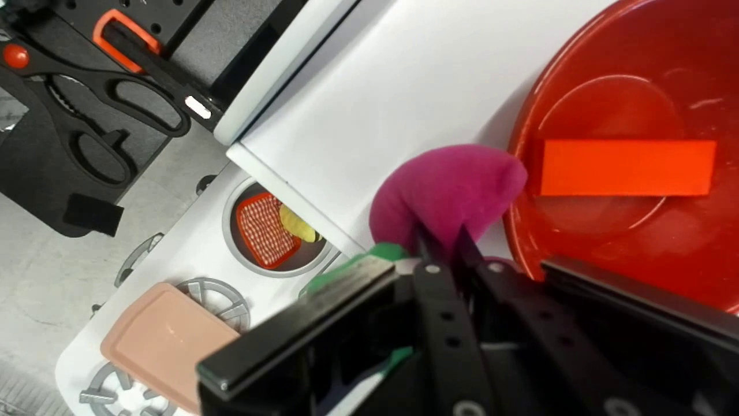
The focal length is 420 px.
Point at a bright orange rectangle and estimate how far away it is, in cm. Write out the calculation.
Position in the image: (626, 167)
Edge pixels: (541, 167), (713, 168)
Span in pixels = √((713 − 541)² + (168 − 167)²) = 172 px
Actual span ≈ 8.1 cm
Depth = focal length × actual span / span in pixels = 420 × 8.1 / 172 = 19.8 cm
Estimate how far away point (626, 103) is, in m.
0.205
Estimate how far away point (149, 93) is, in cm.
31.9
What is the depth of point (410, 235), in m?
0.164
